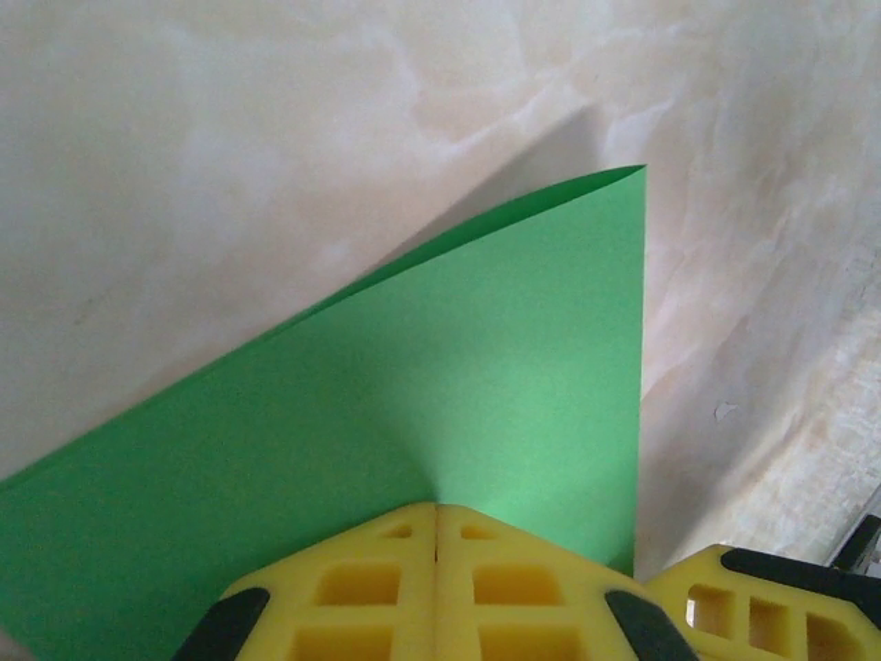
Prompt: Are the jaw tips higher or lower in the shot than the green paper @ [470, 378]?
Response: lower

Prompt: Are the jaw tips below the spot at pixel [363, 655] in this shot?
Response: no

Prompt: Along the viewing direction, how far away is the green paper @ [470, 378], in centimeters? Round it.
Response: ~9 centimetres

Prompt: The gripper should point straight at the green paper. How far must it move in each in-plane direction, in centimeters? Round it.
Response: 1 centimetre to the right, then 3 centimetres up

